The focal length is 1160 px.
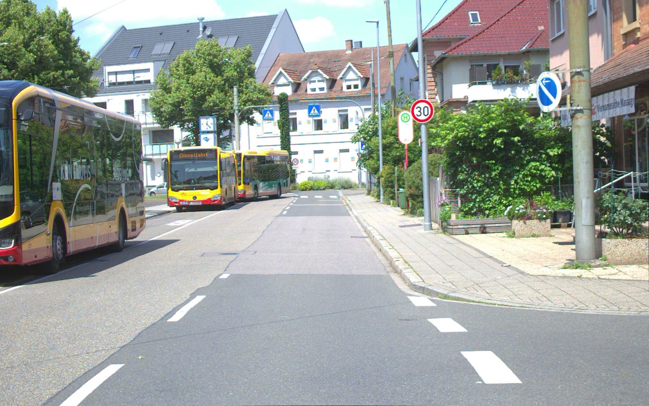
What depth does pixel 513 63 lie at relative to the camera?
60.0 m

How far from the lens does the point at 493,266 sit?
1872 cm

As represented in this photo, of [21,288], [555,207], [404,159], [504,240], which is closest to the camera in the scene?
[21,288]

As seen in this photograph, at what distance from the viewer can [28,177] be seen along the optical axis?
58.9 ft

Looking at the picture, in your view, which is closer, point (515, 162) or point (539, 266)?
point (539, 266)

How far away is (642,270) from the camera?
16308mm

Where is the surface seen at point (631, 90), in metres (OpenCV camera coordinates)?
(5.94, -2.07, 22.22)

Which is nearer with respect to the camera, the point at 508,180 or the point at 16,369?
the point at 16,369

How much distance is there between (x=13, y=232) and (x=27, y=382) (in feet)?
31.0

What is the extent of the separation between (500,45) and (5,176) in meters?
44.0

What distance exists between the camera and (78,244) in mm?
21011

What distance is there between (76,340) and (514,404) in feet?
16.9

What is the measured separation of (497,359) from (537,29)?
53789mm

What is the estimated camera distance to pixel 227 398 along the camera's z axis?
25.7 feet

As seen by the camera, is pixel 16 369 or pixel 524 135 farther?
pixel 524 135

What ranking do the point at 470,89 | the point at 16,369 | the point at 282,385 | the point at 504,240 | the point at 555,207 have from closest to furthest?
the point at 282,385 → the point at 16,369 → the point at 504,240 → the point at 555,207 → the point at 470,89

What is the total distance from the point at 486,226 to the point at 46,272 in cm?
1100

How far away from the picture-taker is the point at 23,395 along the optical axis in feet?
26.6

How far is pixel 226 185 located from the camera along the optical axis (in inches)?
2134

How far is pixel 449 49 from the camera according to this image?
212 ft

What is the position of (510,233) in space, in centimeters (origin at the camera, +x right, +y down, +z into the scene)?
(432, 80, 2660)

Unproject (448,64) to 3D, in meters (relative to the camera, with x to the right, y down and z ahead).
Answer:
(7.05, -7.47, 64.56)

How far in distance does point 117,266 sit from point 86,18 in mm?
52990
